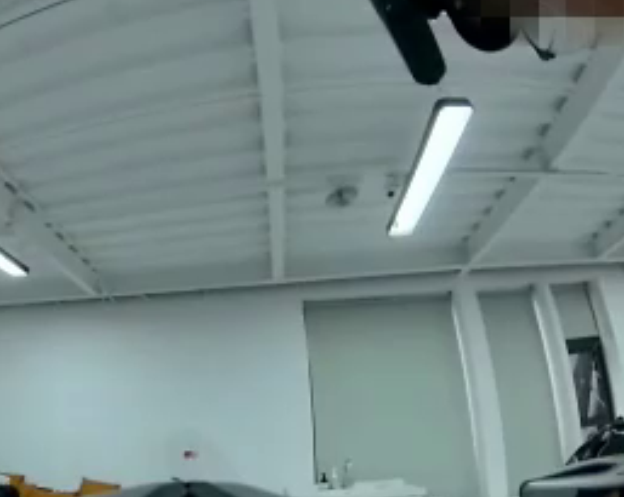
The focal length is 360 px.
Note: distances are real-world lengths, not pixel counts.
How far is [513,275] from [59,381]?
4.869 meters

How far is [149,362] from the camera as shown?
312.0cm

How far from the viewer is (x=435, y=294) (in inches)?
152.20

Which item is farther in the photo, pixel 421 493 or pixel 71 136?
pixel 421 493

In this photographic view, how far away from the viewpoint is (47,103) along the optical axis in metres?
1.573

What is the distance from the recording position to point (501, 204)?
3.112m

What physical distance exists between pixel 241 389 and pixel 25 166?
8.294 ft

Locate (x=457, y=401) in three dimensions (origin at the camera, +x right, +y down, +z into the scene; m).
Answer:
(1.448, 1.382, 3.421)

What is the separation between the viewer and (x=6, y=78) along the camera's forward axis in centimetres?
136.4

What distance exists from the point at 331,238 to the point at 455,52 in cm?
181.7

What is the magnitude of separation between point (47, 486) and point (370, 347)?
344.3 centimetres

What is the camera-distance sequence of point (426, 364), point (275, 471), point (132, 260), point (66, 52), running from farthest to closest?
point (426, 364)
point (132, 260)
point (275, 471)
point (66, 52)

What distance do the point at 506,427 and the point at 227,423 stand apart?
8.671ft

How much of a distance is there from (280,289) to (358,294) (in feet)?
2.500

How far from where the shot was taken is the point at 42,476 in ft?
7.908

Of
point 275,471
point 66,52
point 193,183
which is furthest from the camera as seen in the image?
point 275,471

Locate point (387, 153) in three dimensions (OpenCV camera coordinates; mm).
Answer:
(494, -607, 2486)

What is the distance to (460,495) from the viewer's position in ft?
9.868

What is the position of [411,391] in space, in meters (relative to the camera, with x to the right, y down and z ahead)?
(0.982, 1.295, 3.406)

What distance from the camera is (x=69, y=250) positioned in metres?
2.760

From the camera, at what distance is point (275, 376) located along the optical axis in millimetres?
3198

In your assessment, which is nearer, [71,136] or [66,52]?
[66,52]

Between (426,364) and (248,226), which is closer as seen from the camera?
(248,226)
